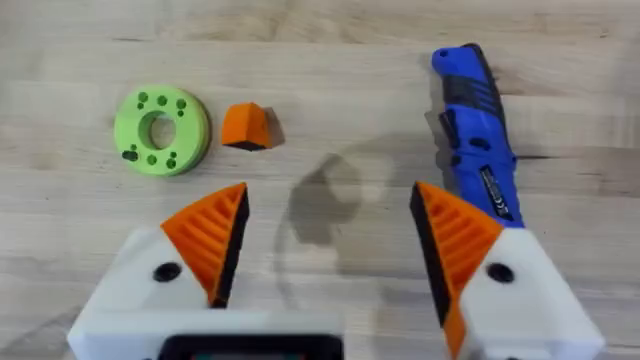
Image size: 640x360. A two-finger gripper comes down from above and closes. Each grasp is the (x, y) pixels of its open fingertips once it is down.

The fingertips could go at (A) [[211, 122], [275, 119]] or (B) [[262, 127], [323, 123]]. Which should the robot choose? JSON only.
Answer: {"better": "A", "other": "finger_hits_object"}

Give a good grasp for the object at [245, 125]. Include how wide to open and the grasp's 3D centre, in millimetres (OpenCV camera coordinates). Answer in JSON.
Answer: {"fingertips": [[218, 129], [268, 121]], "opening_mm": 44, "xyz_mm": [-68, -41, 308]}

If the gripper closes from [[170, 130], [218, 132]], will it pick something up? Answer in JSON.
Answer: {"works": true}

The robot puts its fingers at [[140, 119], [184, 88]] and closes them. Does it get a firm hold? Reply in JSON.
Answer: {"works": false, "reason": "finger_hits_object"}

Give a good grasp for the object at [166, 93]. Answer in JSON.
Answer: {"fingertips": [[167, 129], [177, 79]]}

